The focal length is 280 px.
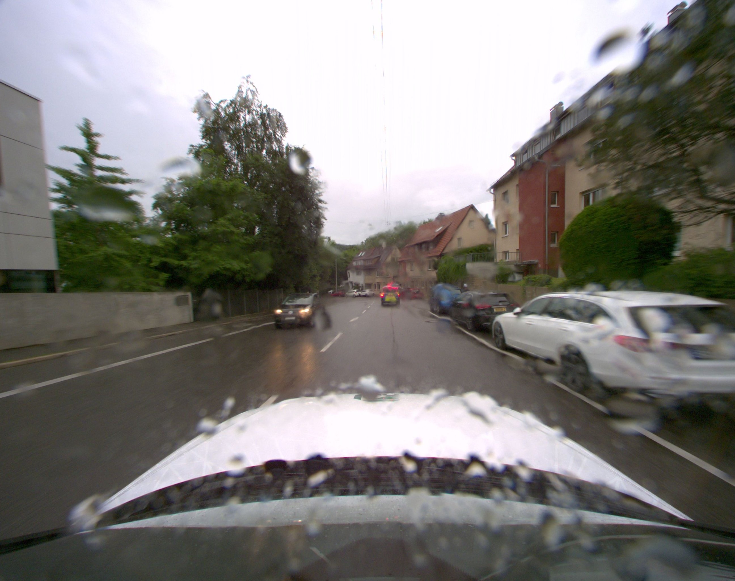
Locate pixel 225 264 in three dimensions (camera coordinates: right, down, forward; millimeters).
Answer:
(-7769, -1285, 14499)

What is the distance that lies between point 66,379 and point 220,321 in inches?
385

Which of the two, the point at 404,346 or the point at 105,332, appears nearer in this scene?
the point at 404,346

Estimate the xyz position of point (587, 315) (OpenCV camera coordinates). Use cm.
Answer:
(312, 38, 400)

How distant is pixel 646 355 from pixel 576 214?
7337 mm

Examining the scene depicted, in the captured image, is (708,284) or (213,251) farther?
(213,251)

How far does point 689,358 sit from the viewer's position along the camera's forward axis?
3.18m

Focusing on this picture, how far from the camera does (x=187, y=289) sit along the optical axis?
14775mm

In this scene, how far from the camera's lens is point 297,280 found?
1088 inches

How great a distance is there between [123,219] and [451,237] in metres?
32.7

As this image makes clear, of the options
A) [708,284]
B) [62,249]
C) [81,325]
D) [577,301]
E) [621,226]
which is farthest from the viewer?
[62,249]

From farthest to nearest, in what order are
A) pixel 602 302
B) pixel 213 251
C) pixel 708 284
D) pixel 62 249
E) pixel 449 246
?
pixel 449 246 → pixel 213 251 → pixel 62 249 → pixel 708 284 → pixel 602 302

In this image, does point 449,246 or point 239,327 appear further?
point 449,246

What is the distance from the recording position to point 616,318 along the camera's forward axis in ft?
11.9

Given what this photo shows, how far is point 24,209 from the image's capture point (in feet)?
28.2

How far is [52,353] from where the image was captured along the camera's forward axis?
662 centimetres

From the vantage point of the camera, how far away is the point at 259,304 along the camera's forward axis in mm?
20688

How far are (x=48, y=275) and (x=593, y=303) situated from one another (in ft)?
49.6

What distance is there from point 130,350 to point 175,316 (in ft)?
18.4

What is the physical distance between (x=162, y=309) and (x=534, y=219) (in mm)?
22368

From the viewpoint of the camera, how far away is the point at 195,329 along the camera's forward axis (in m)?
11.4

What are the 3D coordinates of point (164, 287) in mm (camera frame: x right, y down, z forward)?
(-11367, -89, 15002)

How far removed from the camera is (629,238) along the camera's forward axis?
7198 millimetres
